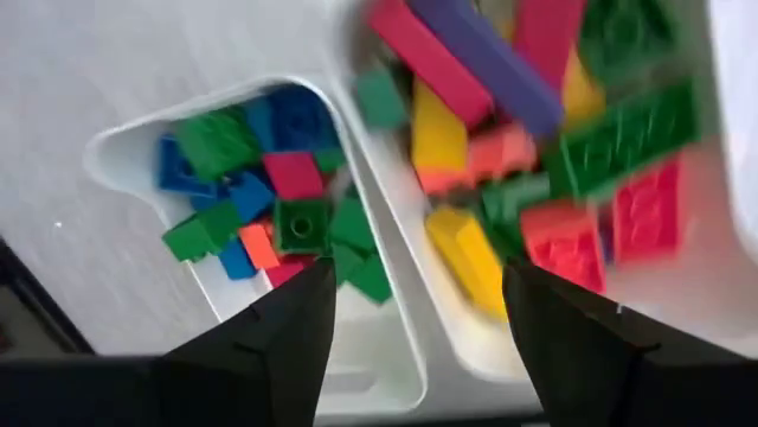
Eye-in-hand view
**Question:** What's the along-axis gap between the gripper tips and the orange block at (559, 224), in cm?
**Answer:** 7.9 centimeters

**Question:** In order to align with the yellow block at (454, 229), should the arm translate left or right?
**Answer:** Right

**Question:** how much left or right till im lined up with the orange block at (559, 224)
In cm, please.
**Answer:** Right by 7.8 centimeters

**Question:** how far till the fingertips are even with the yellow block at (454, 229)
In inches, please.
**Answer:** 3.2 inches

